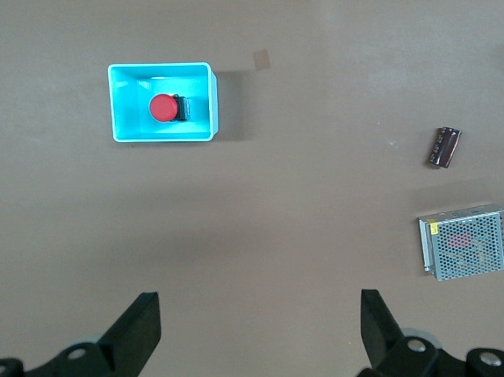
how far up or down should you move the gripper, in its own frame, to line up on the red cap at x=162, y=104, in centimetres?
12.6 cm up
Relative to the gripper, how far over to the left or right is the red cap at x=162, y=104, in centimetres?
15.8 cm to the left
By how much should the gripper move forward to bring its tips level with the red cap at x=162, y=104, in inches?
12.5 in
